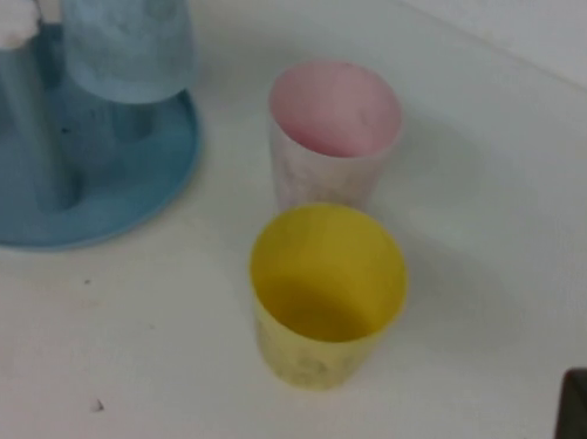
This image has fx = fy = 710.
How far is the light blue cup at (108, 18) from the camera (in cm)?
38.1
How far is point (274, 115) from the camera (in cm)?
39.6
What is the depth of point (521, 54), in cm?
57.7
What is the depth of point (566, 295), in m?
0.450
